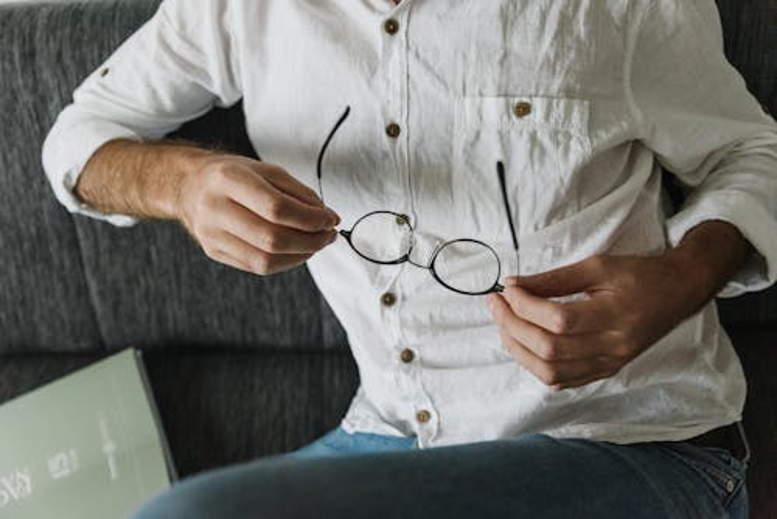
The width across the round eyeglass lens at <383, 236> works out to 47 mm.
Measured along its longest side, the eyeglasses is about 153 mm.
In real life, the black eyeglass frame is about 160 mm long.
The segment joining the black eyeglass frame at <412, 230> and the eyeglasses at <445, 257> has a length of 33 mm.
